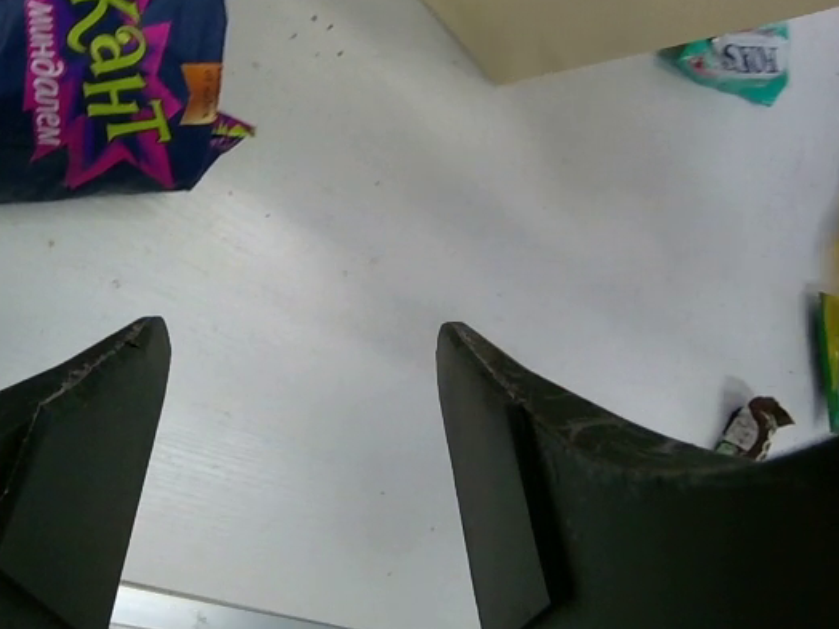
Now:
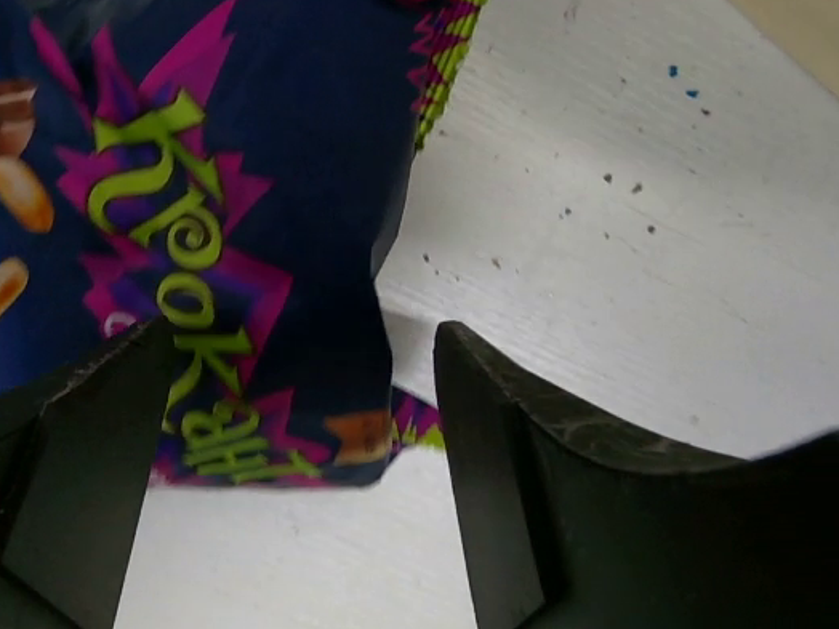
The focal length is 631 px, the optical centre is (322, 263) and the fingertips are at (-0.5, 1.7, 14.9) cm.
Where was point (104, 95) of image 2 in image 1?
out of view
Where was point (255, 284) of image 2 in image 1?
out of view
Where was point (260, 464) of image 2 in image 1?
[131, 114]
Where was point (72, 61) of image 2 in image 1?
out of view
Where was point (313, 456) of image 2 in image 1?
[168, 111]
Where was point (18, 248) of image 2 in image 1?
out of view
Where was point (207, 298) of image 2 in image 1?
out of view
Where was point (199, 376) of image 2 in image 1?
[104, 13]
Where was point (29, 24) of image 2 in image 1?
out of view
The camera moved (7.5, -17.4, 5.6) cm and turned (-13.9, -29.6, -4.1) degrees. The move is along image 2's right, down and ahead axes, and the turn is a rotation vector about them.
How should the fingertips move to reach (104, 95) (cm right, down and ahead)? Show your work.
In image 1: out of view, so can't triangulate
Depth: about 14.1 cm
Right of the camera = (x - centre x) * depth / focal length = (104 - 322) * 14.1 / 631 = -4.9 cm
Down from the camera = (y - centre y) * depth / focal length = (95 - 263) * 14.1 / 631 = -3.8 cm
Offset = (right, down, depth) - fingertips = (-4.9, -3.8, 14.1) - (-0.5, 1.7, 14.9) = (-4.4, -5.5, -0.8) cm
Between the fingers? no
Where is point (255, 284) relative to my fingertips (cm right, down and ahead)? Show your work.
In image 1: out of view, so can't triangulate
Depth: about 14.2 cm
Right of the camera = (x - centre x) * depth / focal length = (255 - 322) * 14.2 / 631 = -1.5 cm
Down from the camera = (y - centre y) * depth / focal length = (284 - 263) * 14.2 / 631 = 0.5 cm
Offset = (right, down, depth) - fingertips = (-1.5, 0.5, 14.2) - (-0.5, 1.7, 14.9) = (-1.0, -1.2, -0.7) cm
Between the fingers? maybe
